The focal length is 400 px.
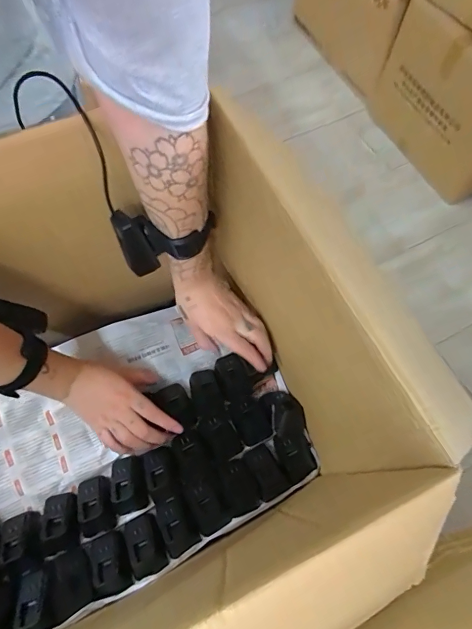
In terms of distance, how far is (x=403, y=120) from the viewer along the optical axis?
135.0cm

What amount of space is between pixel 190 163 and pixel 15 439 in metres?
0.43

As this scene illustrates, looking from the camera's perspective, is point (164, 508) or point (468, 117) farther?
point (468, 117)

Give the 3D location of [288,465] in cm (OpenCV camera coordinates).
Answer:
(7.0, 20.1, 53.2)

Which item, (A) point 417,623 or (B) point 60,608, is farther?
(B) point 60,608

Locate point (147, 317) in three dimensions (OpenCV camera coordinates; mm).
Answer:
(-133, 5, 601)

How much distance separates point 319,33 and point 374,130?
19.73 inches

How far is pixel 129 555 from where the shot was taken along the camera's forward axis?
0.48 metres

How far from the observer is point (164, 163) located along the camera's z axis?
1.042 feet

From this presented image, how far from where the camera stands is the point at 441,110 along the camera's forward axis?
1192 millimetres

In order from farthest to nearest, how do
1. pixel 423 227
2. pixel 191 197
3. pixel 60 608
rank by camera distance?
1. pixel 423 227
2. pixel 60 608
3. pixel 191 197

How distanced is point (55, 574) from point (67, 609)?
0.135ft

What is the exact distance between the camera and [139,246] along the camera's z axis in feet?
1.37

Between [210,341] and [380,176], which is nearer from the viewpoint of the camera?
[210,341]

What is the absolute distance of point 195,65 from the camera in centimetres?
27.0

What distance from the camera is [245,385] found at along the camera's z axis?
1.844 feet

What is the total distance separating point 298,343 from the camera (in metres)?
0.50

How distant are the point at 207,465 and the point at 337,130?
1472 mm

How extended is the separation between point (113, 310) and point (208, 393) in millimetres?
189

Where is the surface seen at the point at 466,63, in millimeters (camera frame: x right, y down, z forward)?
(622, -678, 1080)

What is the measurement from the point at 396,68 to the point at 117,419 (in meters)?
1.42

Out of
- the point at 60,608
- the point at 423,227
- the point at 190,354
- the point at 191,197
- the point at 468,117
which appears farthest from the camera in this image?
the point at 423,227

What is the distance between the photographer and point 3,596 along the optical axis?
1.500 ft
